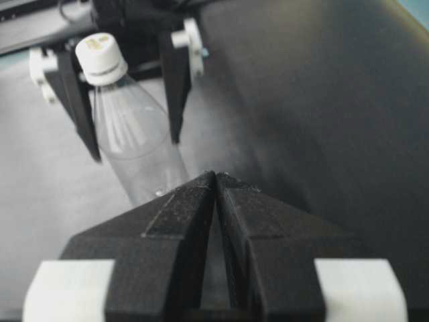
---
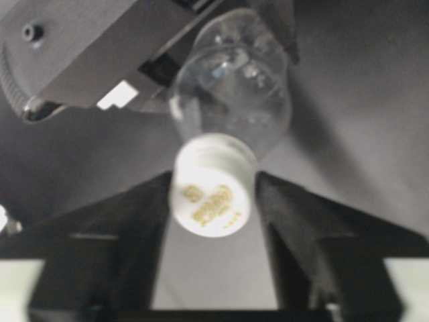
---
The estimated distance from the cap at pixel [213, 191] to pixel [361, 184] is 9.8 inches.
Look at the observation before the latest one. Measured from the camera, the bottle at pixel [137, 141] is 14.6 inches away.
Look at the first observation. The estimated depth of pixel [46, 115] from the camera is 23.3 inches.
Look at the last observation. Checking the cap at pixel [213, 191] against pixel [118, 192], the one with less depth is the cap at pixel [213, 191].
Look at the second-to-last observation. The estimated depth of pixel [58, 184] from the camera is 19.9 inches.
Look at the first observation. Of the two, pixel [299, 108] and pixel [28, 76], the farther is pixel [28, 76].
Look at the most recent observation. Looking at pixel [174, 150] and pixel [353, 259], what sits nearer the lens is pixel [353, 259].
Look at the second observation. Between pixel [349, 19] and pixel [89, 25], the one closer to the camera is pixel [89, 25].
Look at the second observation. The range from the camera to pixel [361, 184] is 14.7 inches.
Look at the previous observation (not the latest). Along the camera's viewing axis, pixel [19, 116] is 23.6 inches out.
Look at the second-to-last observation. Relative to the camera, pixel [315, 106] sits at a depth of 20.1 inches.
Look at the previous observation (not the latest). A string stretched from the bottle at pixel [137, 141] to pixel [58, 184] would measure 7.2 inches.
